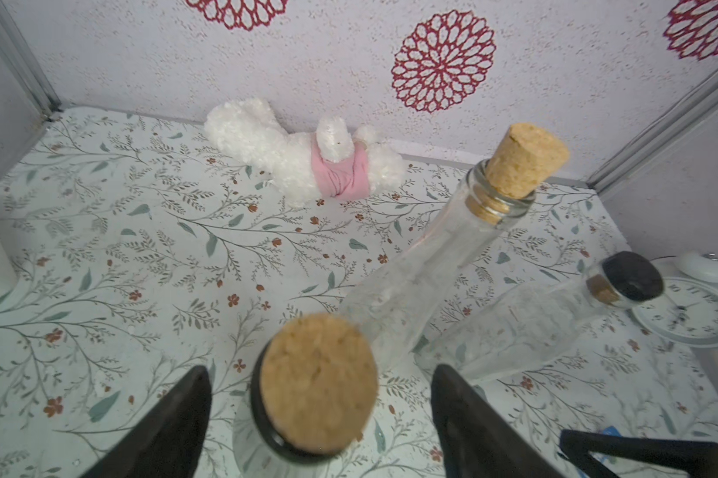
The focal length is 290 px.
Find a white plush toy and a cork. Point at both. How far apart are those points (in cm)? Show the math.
White plush toy: at (320, 165), depth ≈ 42.9 cm
Cork: at (532, 154), depth ≈ 10.6 cm
Offset in the image plane ≈ 9.5 cm
Depth offset = 42.9 - 10.6 = 32.3 cm
Total distance = √(offset in the image plane² + depth offset²) = √(9.5² + 32.3²) = 33.7 cm
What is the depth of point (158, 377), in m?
0.337
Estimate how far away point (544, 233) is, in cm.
54.1
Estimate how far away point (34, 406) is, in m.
0.308
